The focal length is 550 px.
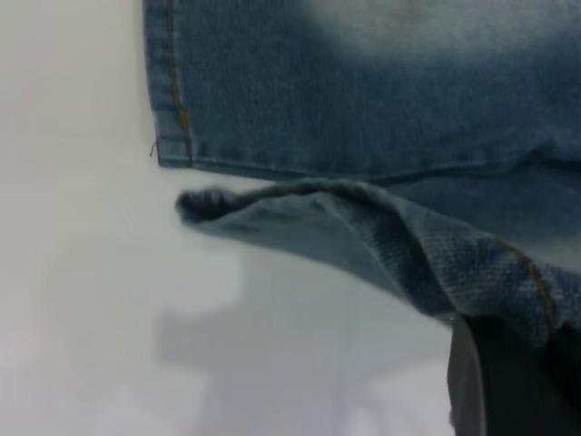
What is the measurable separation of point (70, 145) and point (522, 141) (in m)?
0.25

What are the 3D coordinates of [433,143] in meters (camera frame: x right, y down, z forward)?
(0.076, -0.046, 0.311)

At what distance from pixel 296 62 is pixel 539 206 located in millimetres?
157

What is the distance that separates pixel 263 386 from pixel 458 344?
197mm

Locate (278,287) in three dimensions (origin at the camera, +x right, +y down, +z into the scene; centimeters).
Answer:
(-1.1, 3.4, 30.7)

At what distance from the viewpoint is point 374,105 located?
0.31 meters

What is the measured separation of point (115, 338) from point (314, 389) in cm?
11.0

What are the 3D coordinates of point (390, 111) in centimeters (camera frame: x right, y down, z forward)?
(5.3, -6.4, 31.4)

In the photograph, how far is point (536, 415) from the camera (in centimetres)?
8.5

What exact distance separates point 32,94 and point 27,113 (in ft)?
0.04

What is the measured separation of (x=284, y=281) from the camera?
30.7 centimetres

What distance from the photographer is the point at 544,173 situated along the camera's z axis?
0.31 metres

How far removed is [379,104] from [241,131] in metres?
0.08

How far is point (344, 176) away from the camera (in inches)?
12.13

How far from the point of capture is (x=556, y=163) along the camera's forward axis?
1.034 feet

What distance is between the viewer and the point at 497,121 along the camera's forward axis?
313mm

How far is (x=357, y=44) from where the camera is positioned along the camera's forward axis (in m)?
0.32

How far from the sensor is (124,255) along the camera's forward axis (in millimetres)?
302
